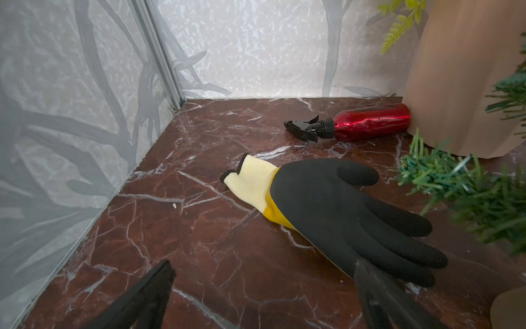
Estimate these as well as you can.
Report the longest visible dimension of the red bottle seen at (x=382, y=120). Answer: It's 18.6 cm long.
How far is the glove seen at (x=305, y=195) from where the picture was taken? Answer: The depth is 21.2 cm.
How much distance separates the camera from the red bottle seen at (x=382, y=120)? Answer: Roughly 29.4 cm from the viewpoint.
